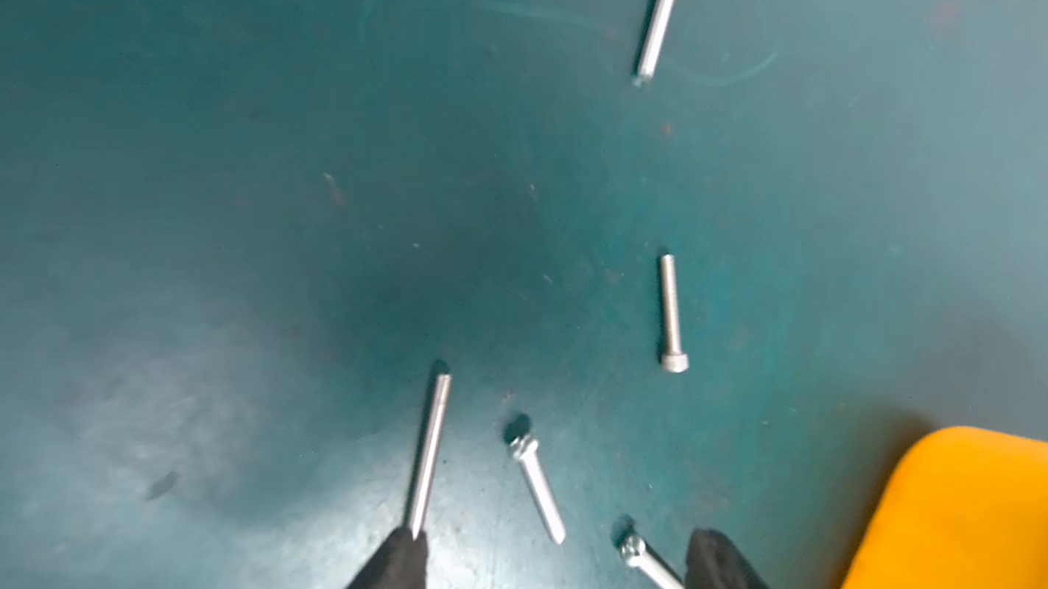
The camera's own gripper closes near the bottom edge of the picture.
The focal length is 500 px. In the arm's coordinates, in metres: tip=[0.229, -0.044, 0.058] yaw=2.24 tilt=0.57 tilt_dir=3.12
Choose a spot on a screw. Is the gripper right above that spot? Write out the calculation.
Screw: pixel (524, 448)
Going straight down, the gripper lands at: (494, 464)
Gap right in the picture: about 0.007 m
Gap up in the picture: about 0.004 m
Picture right, in the arm's axes = (cos(yaw), sin(yaw)) = (cos(2.24), sin(2.24)) = (-0.620, 0.784)
Picture up, in the arm's axes = (-sin(yaw), cos(yaw)) = (-0.784, -0.620)
Move = gap right * picture right + gap up * picture up = 0.007 * (-0.620, 0.784) + 0.004 * (-0.784, -0.620) = (-0.007, 0.003) m
Target = tip + move = (0.229, -0.044) + (-0.007, 0.003) = (0.222, -0.041) m
Distance to move = sqrt((-0.007)^2 + 0.003^2) = 0.008 m
Lined up (within 0.02 m)? 0.008 < 0.02, so yes
